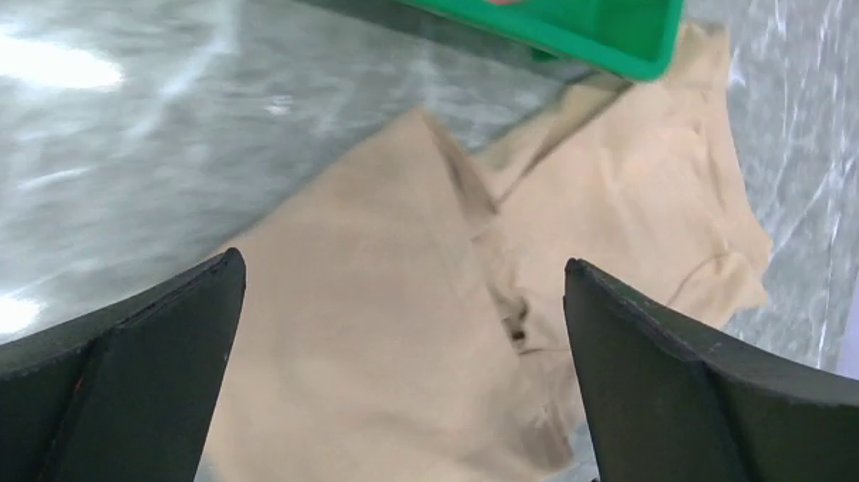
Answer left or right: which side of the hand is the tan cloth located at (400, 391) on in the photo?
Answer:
left
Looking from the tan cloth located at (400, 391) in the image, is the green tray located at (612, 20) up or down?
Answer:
up
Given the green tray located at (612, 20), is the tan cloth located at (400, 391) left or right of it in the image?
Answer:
left
